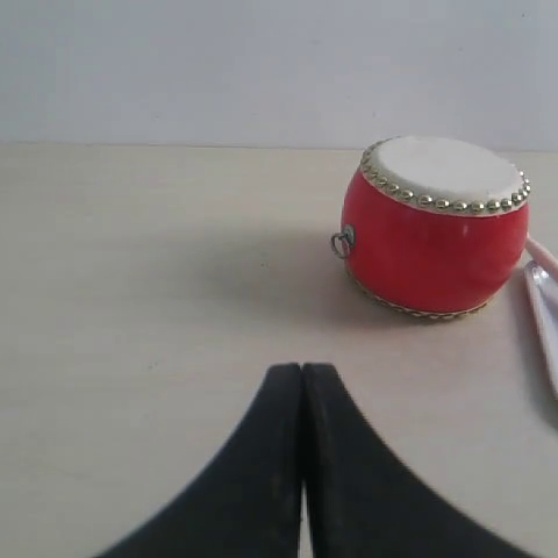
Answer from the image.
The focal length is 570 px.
The span of the red drum from edge to edge is 13.4 centimeters.
